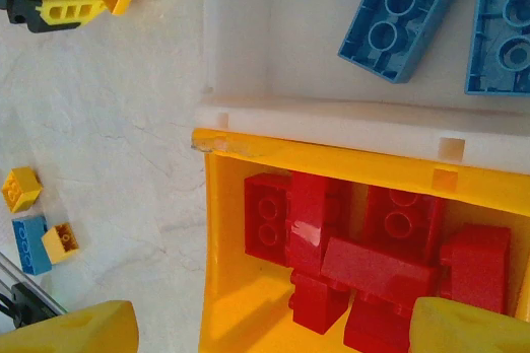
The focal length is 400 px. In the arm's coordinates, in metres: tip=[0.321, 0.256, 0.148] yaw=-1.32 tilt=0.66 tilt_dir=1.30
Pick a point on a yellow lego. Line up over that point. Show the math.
Yellow lego: pixel (21, 188)
Spot straight below the gripper: (404, 216)
Offset right in the image ≈ -0.403 m
Offset up in the image ≈ -0.030 m, after correcting for the viewing angle (in raw pixels, the point is above the landing spot)
Image right, in the arm's axes = (cos(yaw), sin(yaw)) = (cos(-1.32), sin(-1.32)) = (0.248, -0.969)
Image up, in the arm's axes = (-sin(yaw), cos(yaw)) = (0.969, 0.248)
Move = offset right × image right + offset up × image up = -0.403 × (0.248, -0.969) + (-0.030) × (0.969, 0.248) = (-0.129, 0.383) m
Target = tip + move = (0.321, 0.256) + (-0.129, 0.383) = (0.192, 0.639) m
Length of the move = √((-0.129)² + 0.383²) = 0.404 m
Lined up before the move (within 0.02 m)? 0.404 ≥ 0.02, so no
